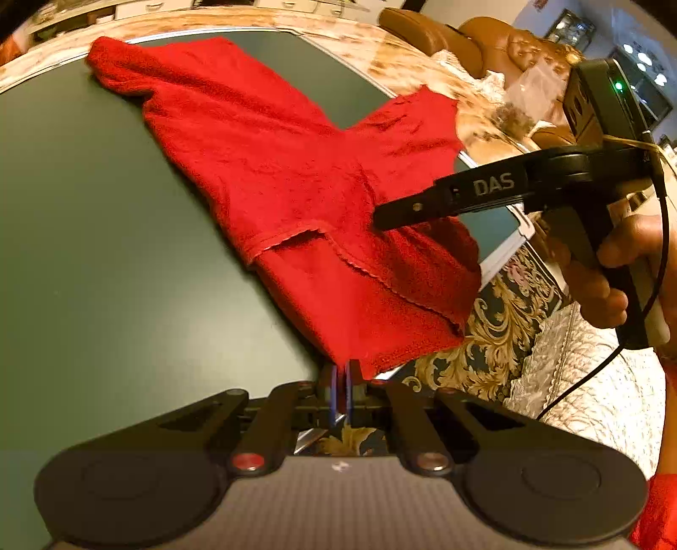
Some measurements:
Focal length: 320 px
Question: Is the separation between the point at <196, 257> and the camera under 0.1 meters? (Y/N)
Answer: N.

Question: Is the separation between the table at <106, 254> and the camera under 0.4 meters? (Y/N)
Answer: Y.

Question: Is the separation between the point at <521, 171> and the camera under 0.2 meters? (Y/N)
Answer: Y.

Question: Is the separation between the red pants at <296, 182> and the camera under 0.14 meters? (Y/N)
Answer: N.

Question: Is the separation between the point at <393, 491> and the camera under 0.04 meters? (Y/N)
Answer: N.

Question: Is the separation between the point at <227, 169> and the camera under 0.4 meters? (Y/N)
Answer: Y.

